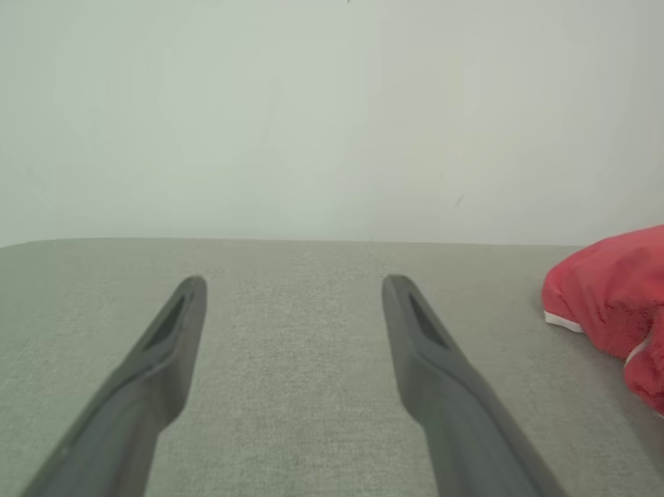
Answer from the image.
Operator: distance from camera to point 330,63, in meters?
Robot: 0.558
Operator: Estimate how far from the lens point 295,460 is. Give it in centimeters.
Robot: 21.8
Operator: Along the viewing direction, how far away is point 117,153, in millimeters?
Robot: 560
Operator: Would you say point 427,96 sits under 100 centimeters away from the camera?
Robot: Yes.
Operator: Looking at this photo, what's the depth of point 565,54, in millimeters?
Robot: 595
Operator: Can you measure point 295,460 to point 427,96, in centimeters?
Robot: 50.1
